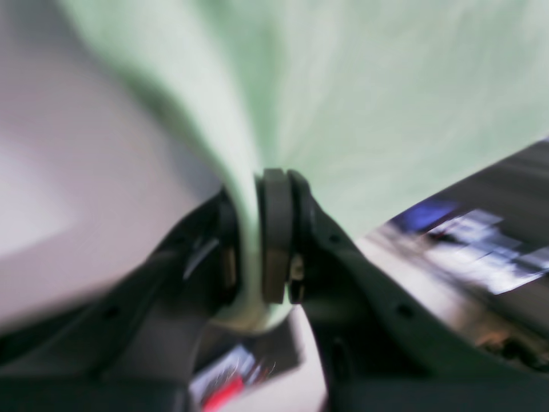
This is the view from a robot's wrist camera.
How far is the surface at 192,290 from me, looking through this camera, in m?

0.080

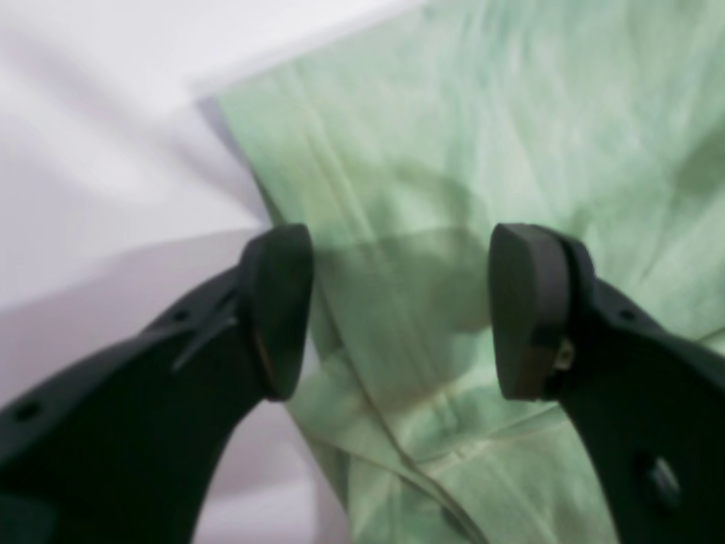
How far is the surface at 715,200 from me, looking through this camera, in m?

0.115

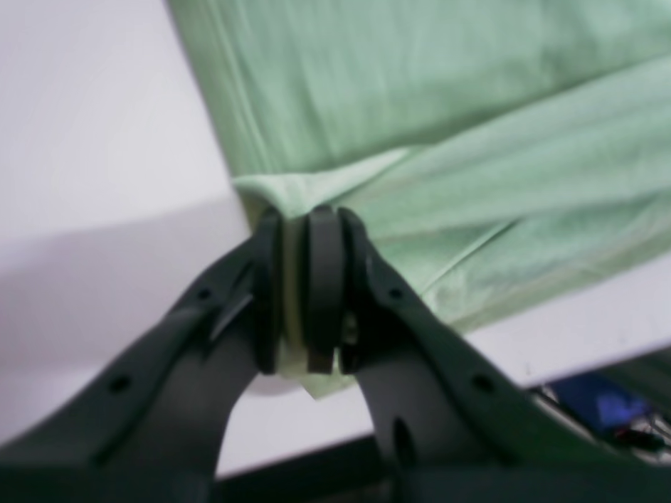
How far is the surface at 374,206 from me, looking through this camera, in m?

0.172

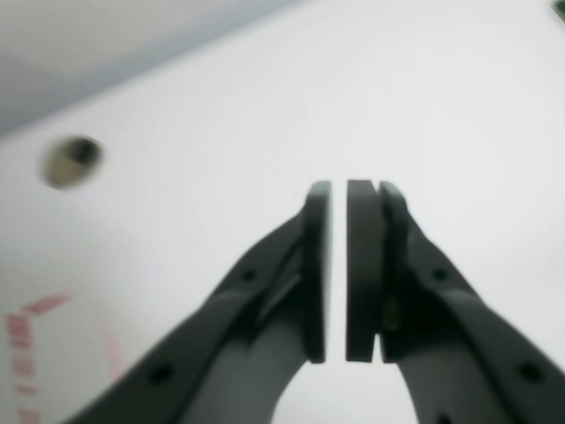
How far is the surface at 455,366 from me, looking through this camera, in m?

0.069

